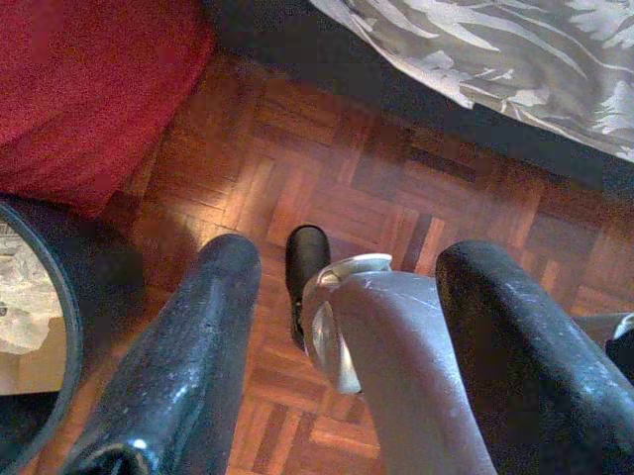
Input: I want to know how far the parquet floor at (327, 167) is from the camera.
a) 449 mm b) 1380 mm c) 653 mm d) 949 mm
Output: c
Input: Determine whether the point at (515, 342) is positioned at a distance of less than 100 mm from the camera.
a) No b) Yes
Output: b
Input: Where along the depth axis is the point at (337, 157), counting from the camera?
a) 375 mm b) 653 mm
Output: b
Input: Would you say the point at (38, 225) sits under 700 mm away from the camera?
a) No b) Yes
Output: b
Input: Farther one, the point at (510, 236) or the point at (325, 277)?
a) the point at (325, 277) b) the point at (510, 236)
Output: b
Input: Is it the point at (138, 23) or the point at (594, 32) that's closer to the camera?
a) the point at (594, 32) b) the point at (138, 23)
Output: a
